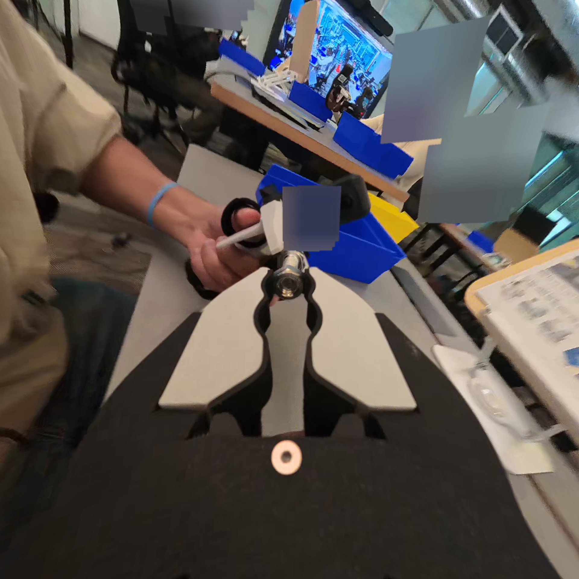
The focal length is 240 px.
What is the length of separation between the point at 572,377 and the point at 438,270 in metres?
3.631

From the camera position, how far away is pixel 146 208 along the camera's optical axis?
1.015 feet

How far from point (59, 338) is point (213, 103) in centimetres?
203.9

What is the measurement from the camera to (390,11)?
356.5 cm

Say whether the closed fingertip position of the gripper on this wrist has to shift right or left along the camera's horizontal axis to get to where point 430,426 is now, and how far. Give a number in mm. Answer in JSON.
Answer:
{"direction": "right", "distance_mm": 34}

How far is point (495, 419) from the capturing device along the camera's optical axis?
17.15 inches

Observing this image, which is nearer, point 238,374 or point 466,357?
point 238,374

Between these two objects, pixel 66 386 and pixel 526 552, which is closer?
pixel 526 552

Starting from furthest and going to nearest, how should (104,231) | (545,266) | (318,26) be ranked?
1. (318,26)
2. (104,231)
3. (545,266)

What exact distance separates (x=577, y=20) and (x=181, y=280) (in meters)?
4.813

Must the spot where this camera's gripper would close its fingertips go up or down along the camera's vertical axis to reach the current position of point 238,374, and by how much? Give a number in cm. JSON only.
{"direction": "down", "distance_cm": 3.4}

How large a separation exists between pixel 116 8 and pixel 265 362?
525.2 cm

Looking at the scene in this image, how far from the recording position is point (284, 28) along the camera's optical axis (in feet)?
9.309

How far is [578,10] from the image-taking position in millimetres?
2479

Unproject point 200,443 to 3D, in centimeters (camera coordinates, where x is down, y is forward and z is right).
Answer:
(3.3, 5.1, -1.9)

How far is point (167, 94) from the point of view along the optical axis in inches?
67.87

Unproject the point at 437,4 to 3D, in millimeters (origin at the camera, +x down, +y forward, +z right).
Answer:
(-4167, 3557, 2162)

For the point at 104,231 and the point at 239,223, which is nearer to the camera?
the point at 239,223

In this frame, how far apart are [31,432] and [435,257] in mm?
4083

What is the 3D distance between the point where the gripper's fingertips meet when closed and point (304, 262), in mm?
16

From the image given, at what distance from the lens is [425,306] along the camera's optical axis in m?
0.651

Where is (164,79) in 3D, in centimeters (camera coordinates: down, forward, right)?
(-143.1, 165.5, -85.0)

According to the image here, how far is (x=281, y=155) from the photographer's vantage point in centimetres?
297.5

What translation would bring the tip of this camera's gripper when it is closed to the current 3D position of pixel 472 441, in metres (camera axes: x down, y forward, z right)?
(0.044, -0.088, 0.042)

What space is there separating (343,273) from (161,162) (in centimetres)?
202.6

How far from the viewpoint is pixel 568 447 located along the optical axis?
1.155 meters

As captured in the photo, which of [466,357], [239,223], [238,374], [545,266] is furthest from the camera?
[466,357]
